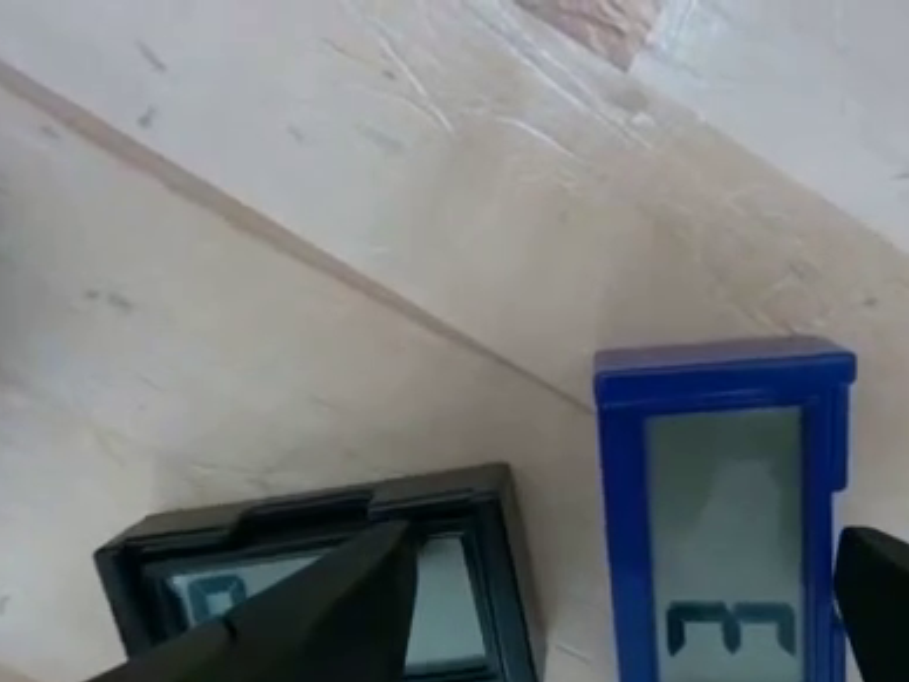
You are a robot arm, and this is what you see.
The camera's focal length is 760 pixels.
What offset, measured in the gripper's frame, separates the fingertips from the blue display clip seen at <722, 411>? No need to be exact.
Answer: Move 12 mm to the right, 21 mm up and 2 mm forward.
